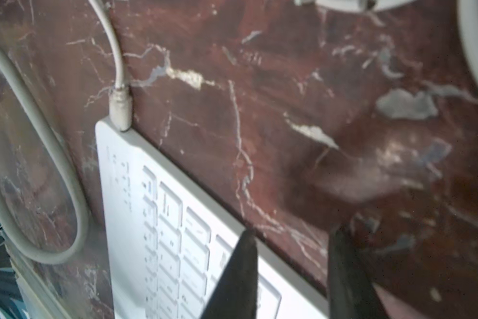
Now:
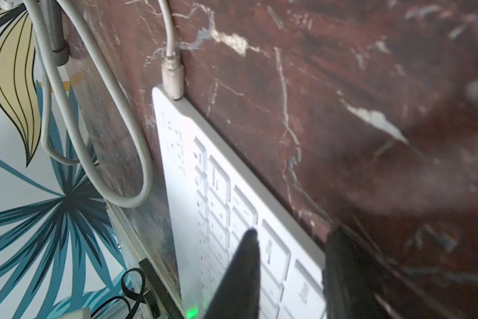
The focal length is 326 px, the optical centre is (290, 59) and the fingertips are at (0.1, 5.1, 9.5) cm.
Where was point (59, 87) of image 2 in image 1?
out of view
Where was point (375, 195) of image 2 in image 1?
[317, 197]
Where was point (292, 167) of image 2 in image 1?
[245, 185]
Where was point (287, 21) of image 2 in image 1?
[240, 58]
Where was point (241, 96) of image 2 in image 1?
[196, 126]
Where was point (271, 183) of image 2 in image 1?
[225, 201]
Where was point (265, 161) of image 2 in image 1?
[219, 184]
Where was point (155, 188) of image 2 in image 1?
[90, 236]
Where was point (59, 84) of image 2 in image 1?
out of view
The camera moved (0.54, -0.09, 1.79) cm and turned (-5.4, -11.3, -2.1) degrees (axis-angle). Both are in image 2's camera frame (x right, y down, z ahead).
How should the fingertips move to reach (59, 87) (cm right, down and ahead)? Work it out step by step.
Match in image 1: out of view, so can't triangulate
Depth by eye ≈ 24.3 cm
Right of the camera = (x - centre x) × depth / focal length = (59 - 290) × 24.3 / 326 = -17.2 cm
Down from the camera = (y - centre y) × depth / focal length = (87 - 59) × 24.3 / 326 = 2.1 cm
Offset = (right, down, depth) - fingertips = (-17.2, 2.1, 24.3) - (0.1, 5.1, 9.5) = (-17.3, -3.0, 14.8) cm
Between the fingers? no
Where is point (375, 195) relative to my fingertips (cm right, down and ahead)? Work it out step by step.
Match in image 1: (317, 197)
Lens distortion: small
With the camera's turn undone = (317, 197) rotated by (5.4, 11.3, 2.1) degrees = (377, 168)
Shift in y = 168 - 195 = -27 px
Pixels from centre = 168 - 59 = 109 px
Depth = (focal length × move down - pixels from centre × move ahead) / shift = (326 × (-0.09) - 109 × 1.79) / (-27) = (-29.34 - 195.11) / (-27) = -224.45 / (-27) = 8.3 cm
Right of the camera ≈ 2.2 cm
Down from the camera ≈ 3.2 cm
Offset = (right, down, depth) - fingertips = (2.2, 3.2, 8.3) - (0.1, 5.1, 9.5) = (2.1, -1.9, -1.2) cm
Between the fingers? no
